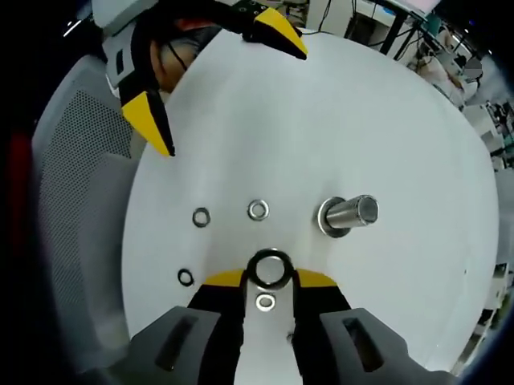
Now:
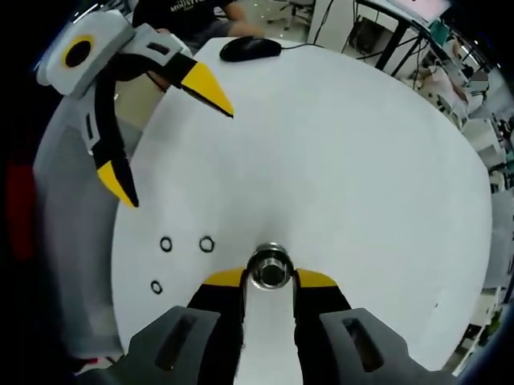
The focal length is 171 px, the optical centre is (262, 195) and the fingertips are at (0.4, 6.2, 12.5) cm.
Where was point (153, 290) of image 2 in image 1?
[181, 282]
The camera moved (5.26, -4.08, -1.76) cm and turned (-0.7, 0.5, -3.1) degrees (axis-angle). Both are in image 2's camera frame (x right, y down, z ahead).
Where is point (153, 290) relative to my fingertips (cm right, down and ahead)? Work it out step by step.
Same point in image 1: (181, 282)
Lens distortion: too large to triangulate
Depth by eye ≈ 16.1 cm
Right of the camera ≈ -14.0 cm
Down from the camera ≈ 12.2 cm
From the fingertips = (right, down, depth) - fingertips = (-14.0, 12.2, 16.1) - (0.4, 6.2, 12.5) = (-14.4, 6.0, 3.6) cm
Is that point where the fingertips would close? no
